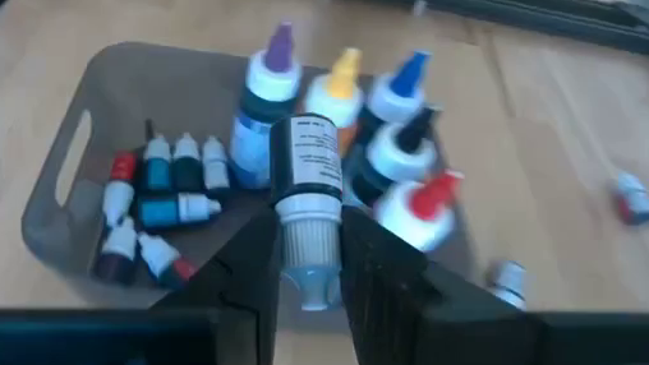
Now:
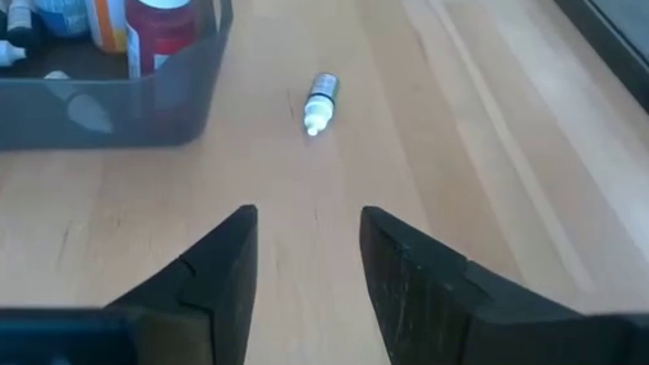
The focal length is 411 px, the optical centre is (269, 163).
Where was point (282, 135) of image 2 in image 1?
hidden
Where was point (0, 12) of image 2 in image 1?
[198, 163]
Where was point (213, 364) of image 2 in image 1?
on the gripper
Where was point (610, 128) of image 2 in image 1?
out of view
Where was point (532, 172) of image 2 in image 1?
out of view
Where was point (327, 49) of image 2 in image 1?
[496, 215]
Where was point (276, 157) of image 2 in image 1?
hidden
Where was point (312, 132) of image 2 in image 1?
hidden
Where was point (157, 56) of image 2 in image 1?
hidden
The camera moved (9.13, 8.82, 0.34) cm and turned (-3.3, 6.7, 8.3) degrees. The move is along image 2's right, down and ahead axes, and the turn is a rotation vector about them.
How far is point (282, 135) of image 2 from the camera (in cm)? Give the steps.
Match in image 1: hidden, so can't triangulate
Depth by eye ≈ 26.0 cm
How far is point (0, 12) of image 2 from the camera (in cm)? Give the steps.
Match in image 1: (198, 163)
Lens distortion: small
Corrected for the turn = (198, 163) rotated by (3.3, -6.7, -8.3) degrees = (146, 153)
Parallax in x = 146 - 0 = 146 px
Pixels from centre = 146 - 269 = -123 px
Depth = (focal length * move right - pixels from centre * move ahead) / parallax = (411 * 9.13 - (-123) * 0.34) / 146 = (3752.43 - (-41.82)) / 146 = 3794.25 / 146 = 26.0 cm
